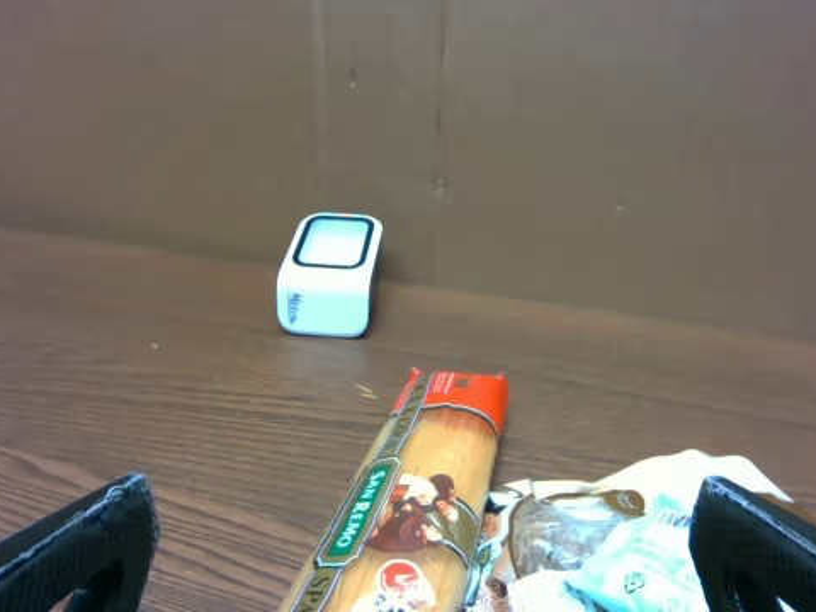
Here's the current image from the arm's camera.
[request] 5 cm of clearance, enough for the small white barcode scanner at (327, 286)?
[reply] No
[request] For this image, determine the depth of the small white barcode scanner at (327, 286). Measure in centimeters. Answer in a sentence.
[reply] Along the camera's viewing axis, the small white barcode scanner at (327, 286) is 52.0 cm out.
